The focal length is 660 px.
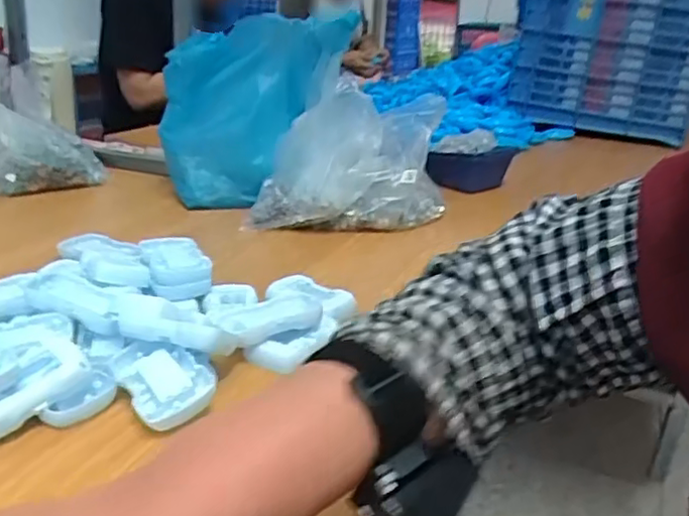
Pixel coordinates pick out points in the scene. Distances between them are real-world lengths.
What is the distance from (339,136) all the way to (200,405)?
512 millimetres

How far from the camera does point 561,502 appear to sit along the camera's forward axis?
1.572m

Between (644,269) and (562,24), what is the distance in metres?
1.484

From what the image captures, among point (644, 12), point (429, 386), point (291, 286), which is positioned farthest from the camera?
point (644, 12)

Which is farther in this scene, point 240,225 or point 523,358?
point 240,225

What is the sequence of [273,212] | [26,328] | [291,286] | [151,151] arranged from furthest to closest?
1. [151,151]
2. [273,212]
3. [291,286]
4. [26,328]

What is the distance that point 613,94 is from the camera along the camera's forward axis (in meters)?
1.588

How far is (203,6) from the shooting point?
167.1 cm

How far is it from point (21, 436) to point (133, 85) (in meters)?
1.249

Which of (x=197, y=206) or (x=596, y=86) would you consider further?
(x=596, y=86)

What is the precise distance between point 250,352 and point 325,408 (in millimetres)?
284

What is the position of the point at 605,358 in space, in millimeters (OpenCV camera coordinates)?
(131, 50, 333)

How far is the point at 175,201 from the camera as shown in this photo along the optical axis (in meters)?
1.019

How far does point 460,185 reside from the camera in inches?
43.21

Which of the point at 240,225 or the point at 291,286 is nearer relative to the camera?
the point at 291,286

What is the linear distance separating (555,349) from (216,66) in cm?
71.4

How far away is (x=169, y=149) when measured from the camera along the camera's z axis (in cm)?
94.0

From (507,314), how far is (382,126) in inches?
23.88

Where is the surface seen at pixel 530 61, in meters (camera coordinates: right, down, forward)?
(0.456, -0.483, 1.631)

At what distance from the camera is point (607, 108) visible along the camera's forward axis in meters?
1.603

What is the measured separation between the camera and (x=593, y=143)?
62.41 inches

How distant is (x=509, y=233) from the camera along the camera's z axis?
0.373 meters

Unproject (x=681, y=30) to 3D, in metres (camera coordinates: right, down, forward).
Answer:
(0.786, -0.531, 1.547)
